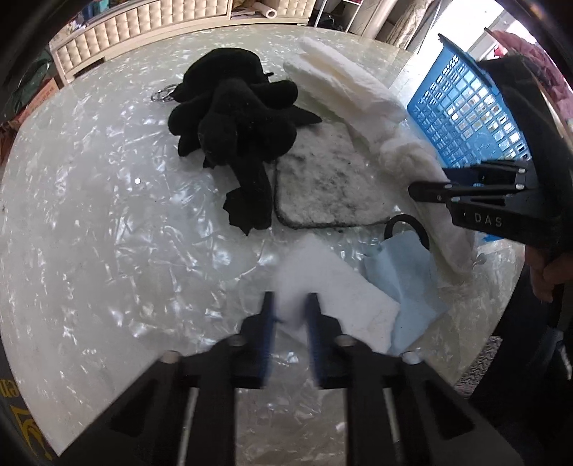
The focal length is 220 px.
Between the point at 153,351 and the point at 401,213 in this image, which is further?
the point at 401,213

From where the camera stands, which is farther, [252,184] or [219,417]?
[252,184]

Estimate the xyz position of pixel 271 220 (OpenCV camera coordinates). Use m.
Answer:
(-0.013, -0.013, 0.150)

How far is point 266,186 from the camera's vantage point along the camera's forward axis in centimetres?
13.2

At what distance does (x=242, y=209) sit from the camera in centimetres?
13.2

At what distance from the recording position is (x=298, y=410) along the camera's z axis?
119 millimetres

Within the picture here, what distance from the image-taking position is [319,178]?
0.527 feet

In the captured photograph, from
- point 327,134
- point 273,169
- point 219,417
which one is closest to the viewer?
point 219,417

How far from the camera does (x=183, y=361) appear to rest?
0.203ft

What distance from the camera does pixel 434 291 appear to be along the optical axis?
0.526 ft

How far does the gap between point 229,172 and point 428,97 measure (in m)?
0.249

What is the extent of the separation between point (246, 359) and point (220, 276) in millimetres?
74

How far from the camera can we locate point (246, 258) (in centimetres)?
14.0

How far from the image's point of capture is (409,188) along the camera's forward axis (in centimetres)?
16.7

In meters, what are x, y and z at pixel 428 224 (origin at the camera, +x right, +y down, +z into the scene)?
(0.126, -0.014, 0.171)

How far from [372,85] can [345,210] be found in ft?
0.416

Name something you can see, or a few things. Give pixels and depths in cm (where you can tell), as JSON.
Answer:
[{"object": "black ring", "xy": [410, 221]}, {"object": "light blue sheet", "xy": [408, 279], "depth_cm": 15.4}, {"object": "metal key ring", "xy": [163, 94]}, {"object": "table", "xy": [89, 215]}, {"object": "white foam sheet", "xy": [333, 286], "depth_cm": 13.2}, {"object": "black plush toy", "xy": [232, 118], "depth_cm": 11.5}]

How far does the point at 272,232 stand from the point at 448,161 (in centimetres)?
23.8
